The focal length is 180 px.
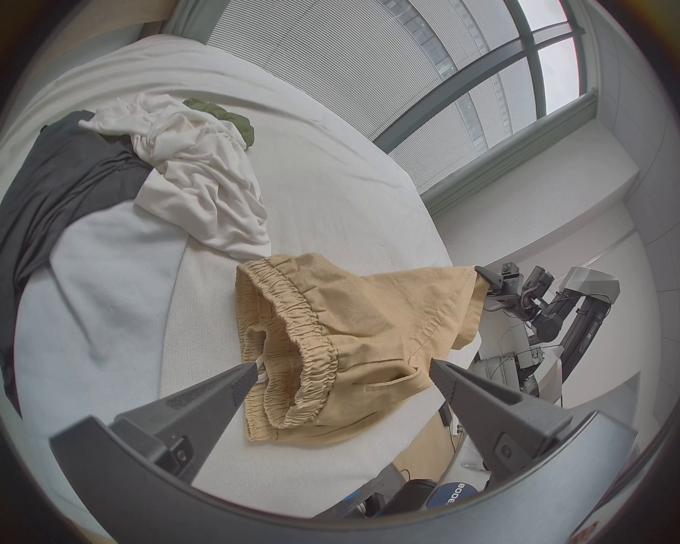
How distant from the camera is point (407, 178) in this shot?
130.2 cm

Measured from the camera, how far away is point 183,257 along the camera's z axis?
0.163 m

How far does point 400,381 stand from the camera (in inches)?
5.71

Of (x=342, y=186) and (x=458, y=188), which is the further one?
(x=458, y=188)

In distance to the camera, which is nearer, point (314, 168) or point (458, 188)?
point (314, 168)

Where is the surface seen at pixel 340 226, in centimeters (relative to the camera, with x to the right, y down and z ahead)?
(0.2, -9.7, 38.3)

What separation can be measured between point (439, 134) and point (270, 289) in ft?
5.635

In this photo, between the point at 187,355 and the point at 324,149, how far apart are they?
23.17 inches

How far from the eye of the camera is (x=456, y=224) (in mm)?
1782

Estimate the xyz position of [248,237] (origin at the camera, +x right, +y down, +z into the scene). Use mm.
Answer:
(-113, -43, 212)

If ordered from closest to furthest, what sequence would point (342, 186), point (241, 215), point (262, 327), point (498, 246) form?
point (262, 327), point (241, 215), point (342, 186), point (498, 246)

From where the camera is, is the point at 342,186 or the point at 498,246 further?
the point at 498,246

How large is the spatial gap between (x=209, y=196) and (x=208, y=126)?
0.337 ft

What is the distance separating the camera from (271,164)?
0.318 meters

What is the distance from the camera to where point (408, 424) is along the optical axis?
0.898 feet

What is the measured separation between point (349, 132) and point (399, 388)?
3.507 feet

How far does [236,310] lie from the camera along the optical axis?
185 millimetres

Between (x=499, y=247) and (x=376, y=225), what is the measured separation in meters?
1.795

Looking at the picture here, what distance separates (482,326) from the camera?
6.526ft

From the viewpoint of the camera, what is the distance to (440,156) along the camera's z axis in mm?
1328

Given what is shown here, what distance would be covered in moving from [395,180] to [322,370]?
42.09 inches

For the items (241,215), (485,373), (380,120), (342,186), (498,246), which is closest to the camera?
(241,215)

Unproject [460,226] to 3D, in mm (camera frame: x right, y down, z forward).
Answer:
(1316, -498, 1752)
